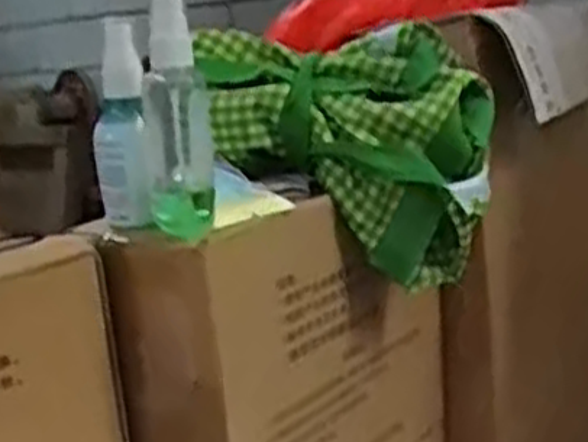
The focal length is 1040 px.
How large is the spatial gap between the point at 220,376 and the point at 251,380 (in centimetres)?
2.9

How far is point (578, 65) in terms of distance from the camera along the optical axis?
82.8 cm

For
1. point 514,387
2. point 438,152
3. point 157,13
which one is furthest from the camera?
point 514,387

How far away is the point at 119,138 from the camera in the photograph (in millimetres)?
597

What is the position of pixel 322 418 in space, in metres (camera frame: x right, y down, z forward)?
(0.018, 0.126, 0.659)

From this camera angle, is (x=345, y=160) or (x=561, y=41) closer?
(x=345, y=160)

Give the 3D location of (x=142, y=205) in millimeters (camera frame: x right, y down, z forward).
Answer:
(-90, -9, 612)

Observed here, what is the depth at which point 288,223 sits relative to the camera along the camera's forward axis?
62.0 centimetres

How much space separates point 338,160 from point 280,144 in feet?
0.15

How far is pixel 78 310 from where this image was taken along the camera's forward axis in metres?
0.57

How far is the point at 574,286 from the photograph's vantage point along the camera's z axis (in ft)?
2.87

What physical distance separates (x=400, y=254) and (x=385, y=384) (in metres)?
0.12

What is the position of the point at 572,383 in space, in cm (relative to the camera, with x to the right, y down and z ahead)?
(23.4, 13.7, 87.8)

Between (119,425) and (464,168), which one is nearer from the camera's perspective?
(119,425)

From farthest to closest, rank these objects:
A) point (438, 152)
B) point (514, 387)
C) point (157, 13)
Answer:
point (514, 387) > point (438, 152) > point (157, 13)

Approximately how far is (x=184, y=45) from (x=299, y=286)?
0.532 feet

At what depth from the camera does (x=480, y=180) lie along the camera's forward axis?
0.66 m

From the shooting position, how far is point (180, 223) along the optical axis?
59.9cm

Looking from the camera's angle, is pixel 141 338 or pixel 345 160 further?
pixel 345 160

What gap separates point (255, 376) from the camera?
601mm

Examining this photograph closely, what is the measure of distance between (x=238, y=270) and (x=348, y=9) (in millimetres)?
312

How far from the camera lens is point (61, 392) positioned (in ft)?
1.83

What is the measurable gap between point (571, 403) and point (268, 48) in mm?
404
